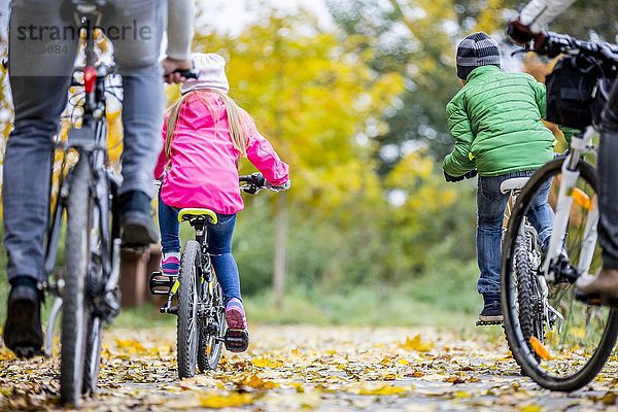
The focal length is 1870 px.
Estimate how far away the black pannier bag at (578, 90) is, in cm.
757.8
